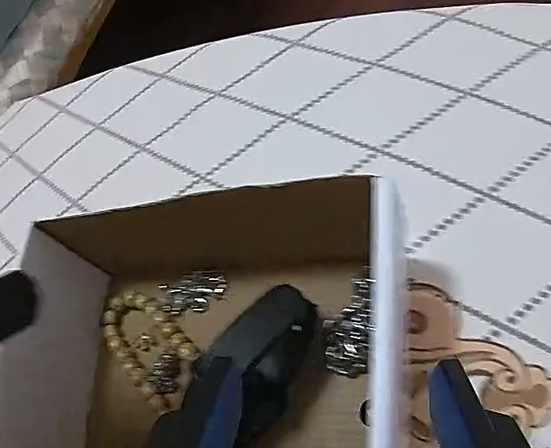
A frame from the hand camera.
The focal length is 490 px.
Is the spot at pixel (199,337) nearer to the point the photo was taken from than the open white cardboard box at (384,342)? No
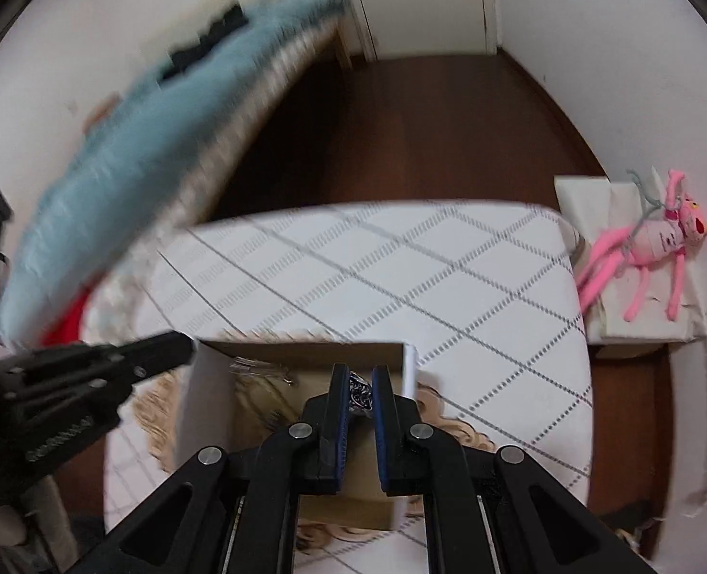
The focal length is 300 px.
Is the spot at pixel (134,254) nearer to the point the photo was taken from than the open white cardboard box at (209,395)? No
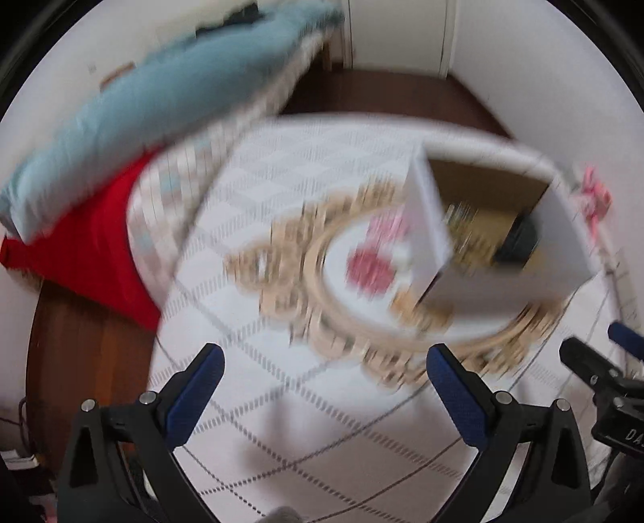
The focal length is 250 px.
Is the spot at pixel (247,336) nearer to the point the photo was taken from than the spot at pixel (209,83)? Yes
